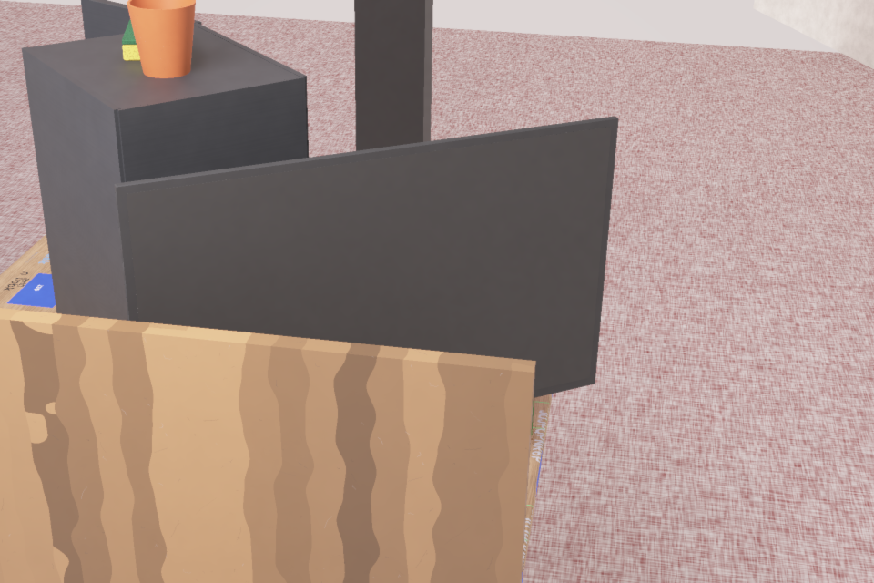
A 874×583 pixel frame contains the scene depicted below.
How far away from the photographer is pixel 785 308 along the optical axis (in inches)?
135.83

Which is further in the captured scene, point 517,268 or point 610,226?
point 610,226

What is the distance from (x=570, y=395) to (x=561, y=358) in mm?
1544

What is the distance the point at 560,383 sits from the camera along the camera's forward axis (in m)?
1.498

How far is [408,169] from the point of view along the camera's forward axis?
4.213 ft

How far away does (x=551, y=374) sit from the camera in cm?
148.6

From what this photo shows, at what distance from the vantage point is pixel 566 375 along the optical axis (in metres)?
1.497

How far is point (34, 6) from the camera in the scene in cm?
635.1

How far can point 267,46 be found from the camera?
575.8cm

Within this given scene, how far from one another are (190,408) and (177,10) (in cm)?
48.1

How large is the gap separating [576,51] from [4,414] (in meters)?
4.924

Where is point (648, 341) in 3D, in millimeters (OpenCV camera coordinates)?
(560, 131, 3263)

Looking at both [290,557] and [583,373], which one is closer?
[290,557]

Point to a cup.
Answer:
(163,35)

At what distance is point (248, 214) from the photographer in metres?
1.229

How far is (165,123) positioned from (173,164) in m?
0.048

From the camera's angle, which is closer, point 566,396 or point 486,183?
point 486,183

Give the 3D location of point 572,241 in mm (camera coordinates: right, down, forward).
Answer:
(155, -57, 1415)
